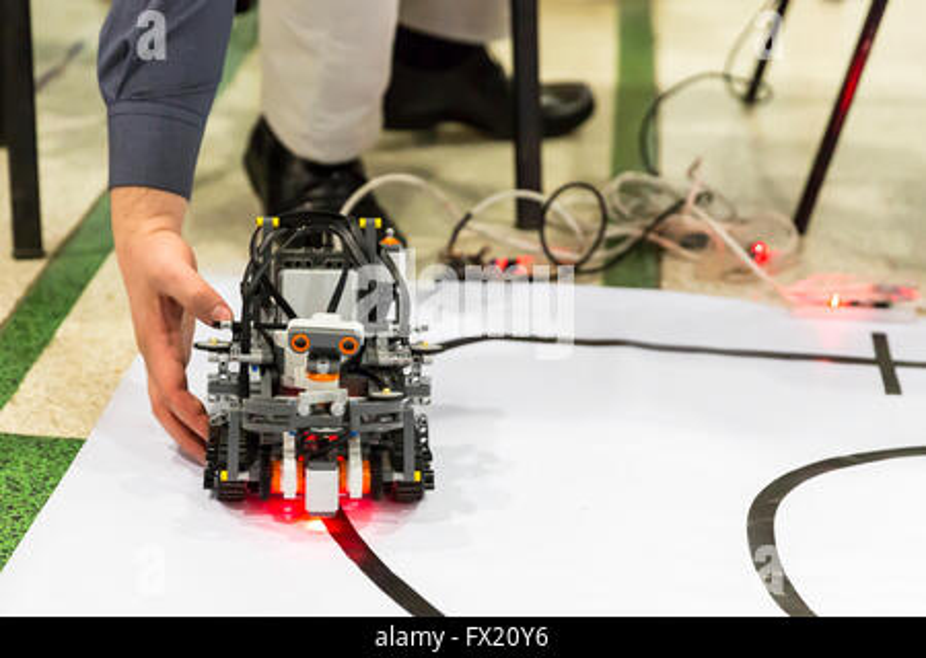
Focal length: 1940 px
> what depth is the black shoe @ (470, 91) at
Use feet.
Approx. 7.3 ft.
> So how far away from us is the shirt cuff in this picture in feet?
Approx. 4.9 ft.
> Compare the depth of the lego robot @ (319, 371) and pixel (89, 256); which is closer to the camera?
The lego robot @ (319, 371).
> Need depth of pixel (295, 83) from the camera. Use feet.
Approx. 6.2 ft.
> Measure the straight-line distance from the lego robot @ (319, 371) to the shirt cuff @ (153, 147). Use feet.
Approx. 0.8 ft.
